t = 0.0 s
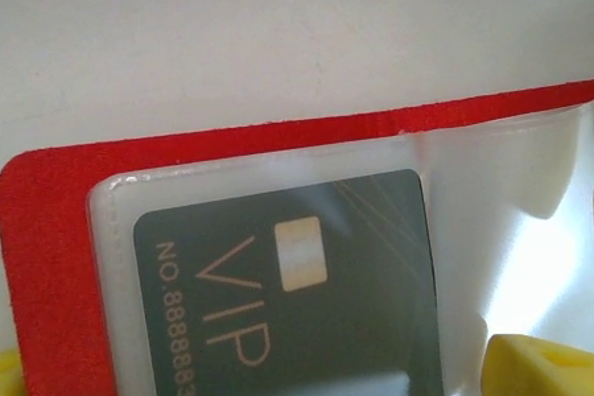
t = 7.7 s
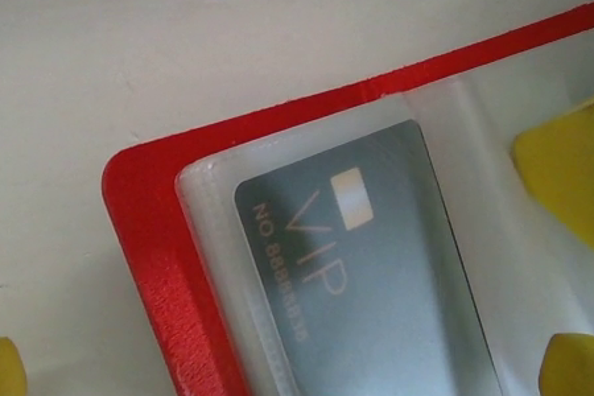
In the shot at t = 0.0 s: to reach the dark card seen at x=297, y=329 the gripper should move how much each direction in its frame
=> 0.3cm right, 1.3cm up and 0.6cm back to reach the dark card seen at x=297, y=329.
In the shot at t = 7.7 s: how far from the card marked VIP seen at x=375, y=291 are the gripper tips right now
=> Around 2.4cm, I'd say.
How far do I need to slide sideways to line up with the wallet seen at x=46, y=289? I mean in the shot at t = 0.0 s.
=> Looks like 3.2cm left.
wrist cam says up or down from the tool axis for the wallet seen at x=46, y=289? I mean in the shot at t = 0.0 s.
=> Looks like up.
